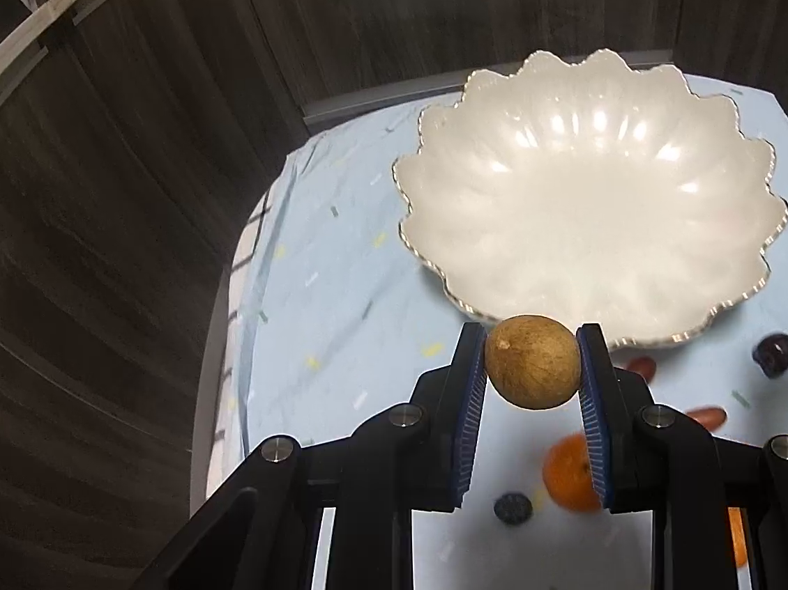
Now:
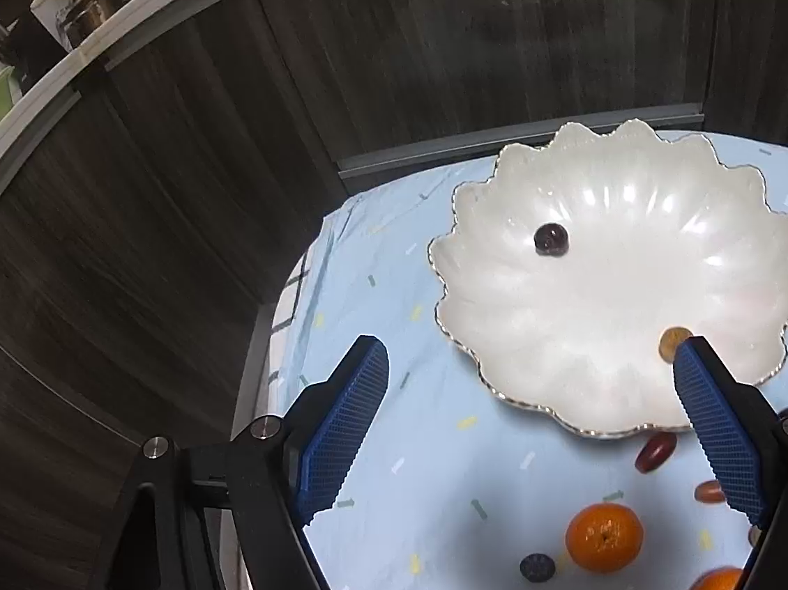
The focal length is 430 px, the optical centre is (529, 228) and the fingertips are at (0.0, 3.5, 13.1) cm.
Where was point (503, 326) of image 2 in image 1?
[472, 248]
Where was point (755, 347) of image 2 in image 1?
[733, 267]
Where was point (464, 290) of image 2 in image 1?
[429, 211]
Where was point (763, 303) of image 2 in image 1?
[741, 224]
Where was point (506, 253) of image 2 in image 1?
[473, 178]
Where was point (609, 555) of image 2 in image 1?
[589, 491]
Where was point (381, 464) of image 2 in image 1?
[344, 398]
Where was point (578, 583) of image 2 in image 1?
[558, 524]
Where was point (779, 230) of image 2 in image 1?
[755, 155]
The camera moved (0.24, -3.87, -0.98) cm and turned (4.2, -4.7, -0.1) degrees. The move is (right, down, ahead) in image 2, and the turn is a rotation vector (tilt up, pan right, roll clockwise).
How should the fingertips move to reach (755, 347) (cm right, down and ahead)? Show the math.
Same point in image 1: (733, 267)
Lens distortion: too large to triangulate
Estimated depth: about 26.5 cm
Right of the camera: about 15.9 cm
Down from the camera: about 8.4 cm
From the fingertips = (right, down, depth) - fingertips = (15.9, 8.4, 26.5) - (0.0, 3.5, 13.1) = (15.9, 4.9, 13.4) cm
If I closed now, would that point be between the fingertips? no
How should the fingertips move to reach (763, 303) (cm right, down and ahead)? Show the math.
Same point in image 1: (741, 224)
Lens distortion: too large to triangulate
Estimated depth: about 29.2 cm
Right of the camera: about 18.0 cm
Down from the camera: about 5.8 cm
From the fingertips = (right, down, depth) - fingertips = (18.0, 5.8, 29.2) - (0.0, 3.5, 13.1) = (18.0, 2.3, 16.1) cm
If I closed now, would that point be between the fingertips? no
